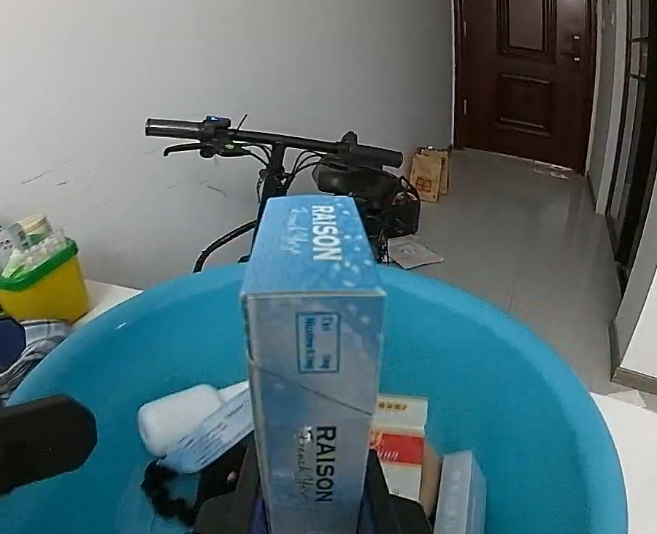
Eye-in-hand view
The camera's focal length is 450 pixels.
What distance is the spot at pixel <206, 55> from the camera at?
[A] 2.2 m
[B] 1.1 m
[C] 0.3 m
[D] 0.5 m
B
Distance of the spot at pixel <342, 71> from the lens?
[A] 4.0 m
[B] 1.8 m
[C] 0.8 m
B
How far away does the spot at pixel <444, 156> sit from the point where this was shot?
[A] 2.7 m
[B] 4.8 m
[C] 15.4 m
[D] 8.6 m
A
